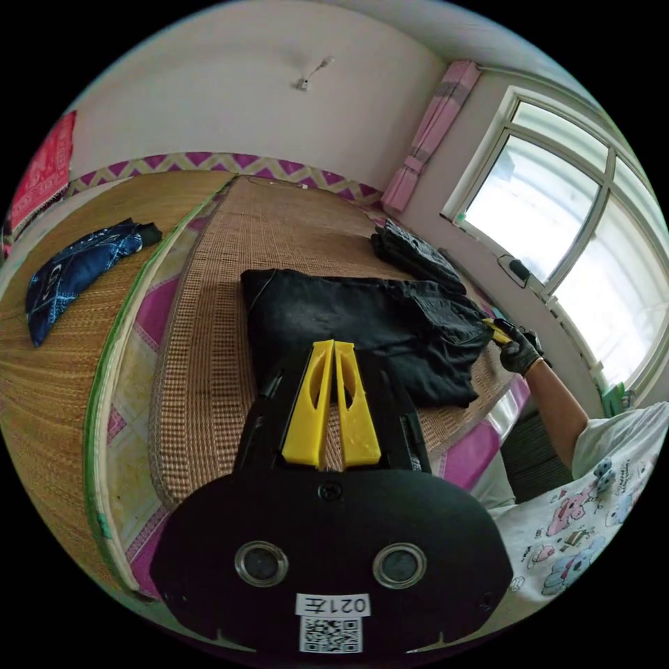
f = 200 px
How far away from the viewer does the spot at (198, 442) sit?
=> 0.16 m
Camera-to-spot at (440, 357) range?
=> 0.37 m
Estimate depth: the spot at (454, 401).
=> 0.32 m
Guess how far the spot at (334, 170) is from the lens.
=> 1.54 m
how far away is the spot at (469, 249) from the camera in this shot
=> 1.27 m
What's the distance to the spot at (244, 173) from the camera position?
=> 1.25 m
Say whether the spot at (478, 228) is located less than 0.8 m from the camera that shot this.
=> no
